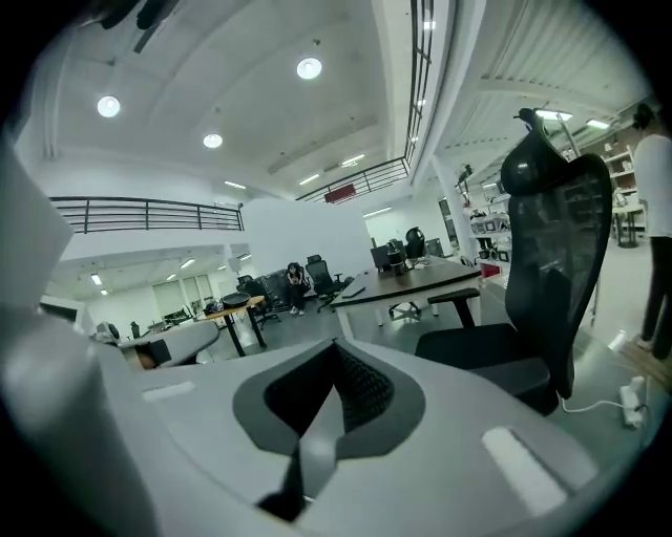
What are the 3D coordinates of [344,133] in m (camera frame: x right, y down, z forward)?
(0.294, -5.027, 5.095)

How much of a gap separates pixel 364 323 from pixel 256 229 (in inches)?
163.18

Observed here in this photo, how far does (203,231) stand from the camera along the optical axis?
343.1cm

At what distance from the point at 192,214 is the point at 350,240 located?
4443mm

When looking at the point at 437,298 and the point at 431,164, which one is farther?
the point at 431,164

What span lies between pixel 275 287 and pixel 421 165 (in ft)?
14.647

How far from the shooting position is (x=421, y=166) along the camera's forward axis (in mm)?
2964

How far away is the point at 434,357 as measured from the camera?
520 millimetres

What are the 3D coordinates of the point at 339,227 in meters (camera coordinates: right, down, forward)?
(0.057, -0.887, 3.734)

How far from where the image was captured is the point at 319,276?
3163 millimetres

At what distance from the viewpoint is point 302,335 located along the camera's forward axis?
6.912 feet

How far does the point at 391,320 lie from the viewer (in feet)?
5.981

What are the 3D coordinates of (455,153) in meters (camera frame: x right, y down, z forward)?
(2.396, -2.249, 2.388)

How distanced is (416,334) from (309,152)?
23.232 feet

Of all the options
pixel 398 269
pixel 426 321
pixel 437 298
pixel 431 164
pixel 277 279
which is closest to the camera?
pixel 437 298

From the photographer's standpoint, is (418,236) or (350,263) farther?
(350,263)

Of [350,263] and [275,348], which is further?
[350,263]

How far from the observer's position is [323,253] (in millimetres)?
3878

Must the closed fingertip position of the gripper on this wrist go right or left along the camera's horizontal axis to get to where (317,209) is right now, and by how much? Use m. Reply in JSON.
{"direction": "left", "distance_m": 0.484}

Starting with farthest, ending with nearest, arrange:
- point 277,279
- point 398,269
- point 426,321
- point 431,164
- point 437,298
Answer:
point 277,279, point 431,164, point 426,321, point 398,269, point 437,298

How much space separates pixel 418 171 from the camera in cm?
330.2

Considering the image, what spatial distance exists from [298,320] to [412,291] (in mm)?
2526

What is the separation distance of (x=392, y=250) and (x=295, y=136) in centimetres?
605.6

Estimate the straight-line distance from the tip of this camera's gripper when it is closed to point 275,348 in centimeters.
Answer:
219.6

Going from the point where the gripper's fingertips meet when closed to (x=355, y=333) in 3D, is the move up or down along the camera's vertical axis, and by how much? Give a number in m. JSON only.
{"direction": "down", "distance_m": 0.766}

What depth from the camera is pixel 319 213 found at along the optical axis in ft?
12.524

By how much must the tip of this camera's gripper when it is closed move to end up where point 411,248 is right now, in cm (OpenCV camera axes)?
(89.1, -24.5, 168.8)
